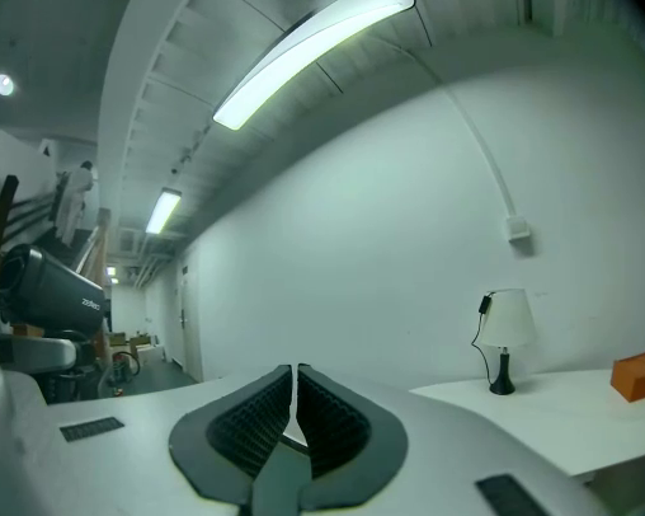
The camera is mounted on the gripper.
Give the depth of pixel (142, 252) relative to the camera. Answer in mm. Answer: 2716 mm.
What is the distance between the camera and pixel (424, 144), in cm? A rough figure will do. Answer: 85 cm.
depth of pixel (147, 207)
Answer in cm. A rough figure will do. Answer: 199 cm.
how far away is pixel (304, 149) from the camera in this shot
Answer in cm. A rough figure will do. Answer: 132 cm.
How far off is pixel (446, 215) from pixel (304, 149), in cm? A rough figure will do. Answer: 105 cm.
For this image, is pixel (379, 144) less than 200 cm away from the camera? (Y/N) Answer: Y.
